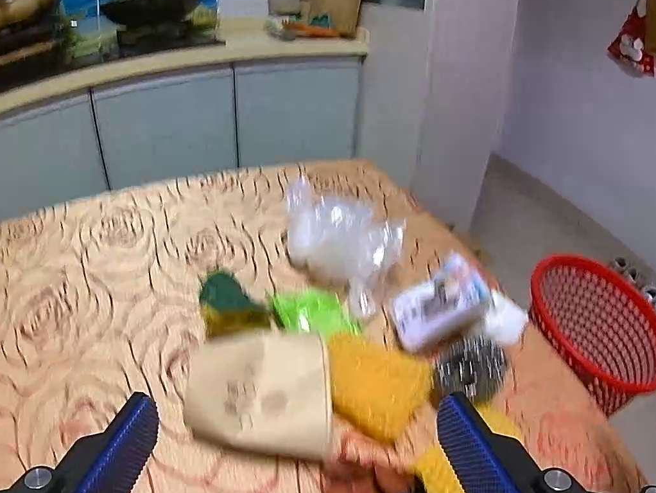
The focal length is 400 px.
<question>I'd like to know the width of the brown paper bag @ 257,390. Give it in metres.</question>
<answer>0.080 m</answer>
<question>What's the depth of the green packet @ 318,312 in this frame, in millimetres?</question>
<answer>299 mm</answer>
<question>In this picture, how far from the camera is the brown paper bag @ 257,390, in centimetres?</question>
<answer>22.4 cm</answer>
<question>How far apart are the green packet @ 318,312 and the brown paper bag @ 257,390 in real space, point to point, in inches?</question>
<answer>3.7 in</answer>
